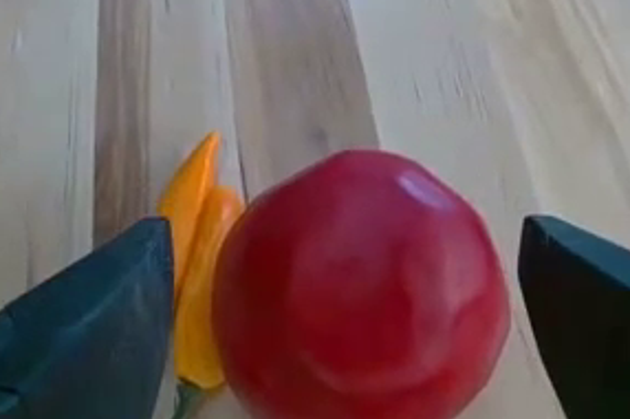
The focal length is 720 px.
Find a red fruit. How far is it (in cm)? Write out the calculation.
Pixel: (362, 303)
Opposite edges: (252, 411), (464, 199)
Size in pixels = sqrt((464 - 252)^2 + (411 - 199)^2) = 300 px
Actual size: about 6.3 cm
Depth = focal length * actual size / size in pixels = 720 * 6.3 / 300 = 15.1 cm
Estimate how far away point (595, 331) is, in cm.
8.5
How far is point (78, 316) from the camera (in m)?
0.070
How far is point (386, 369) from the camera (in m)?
0.137
